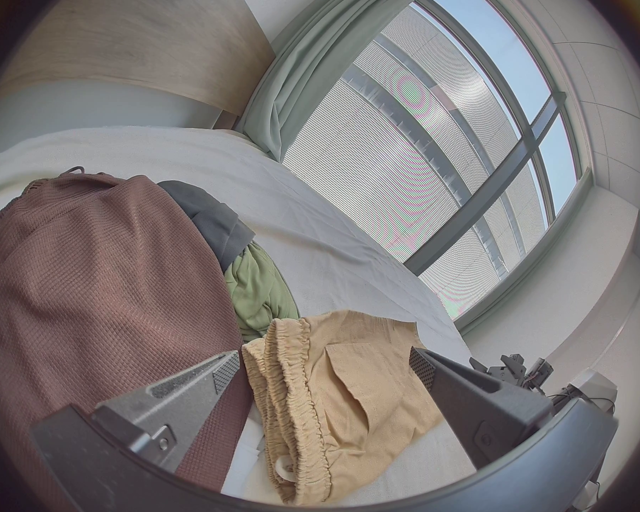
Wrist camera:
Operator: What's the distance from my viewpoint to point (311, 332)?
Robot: Its depth is about 15.1 centimeters.
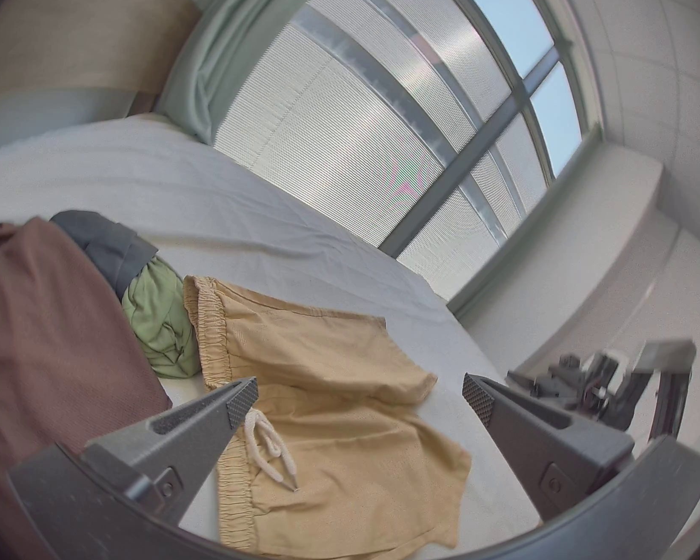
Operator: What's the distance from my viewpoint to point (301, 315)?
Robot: Its depth is about 39.3 centimeters.
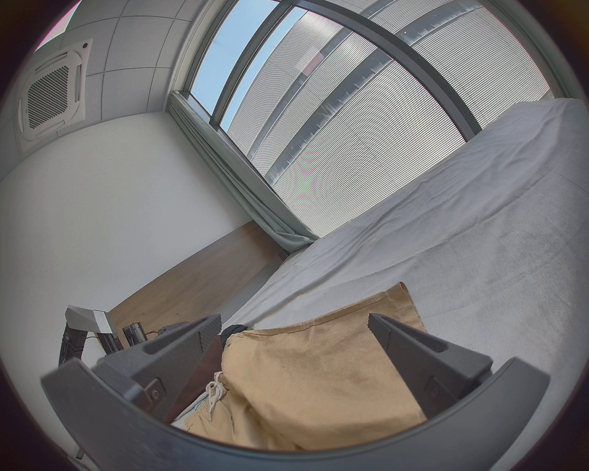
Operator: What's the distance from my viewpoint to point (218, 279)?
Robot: Its depth is about 100.6 centimeters.
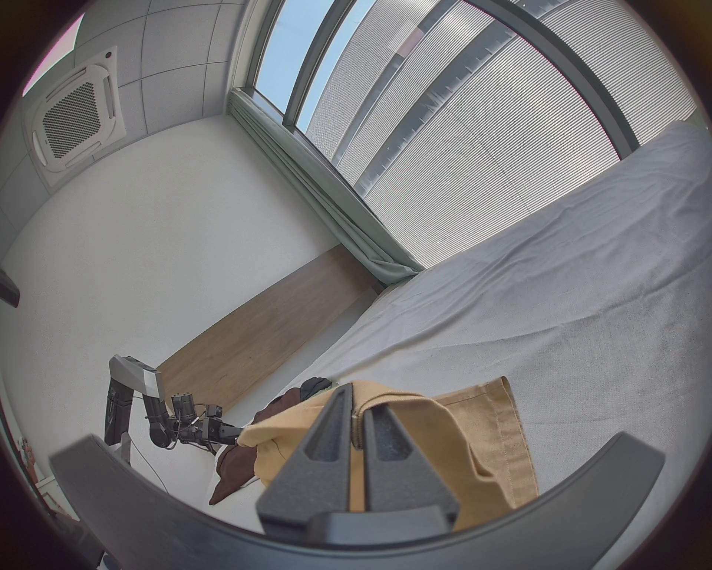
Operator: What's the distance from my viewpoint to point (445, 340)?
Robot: Its depth is about 39.0 centimeters.
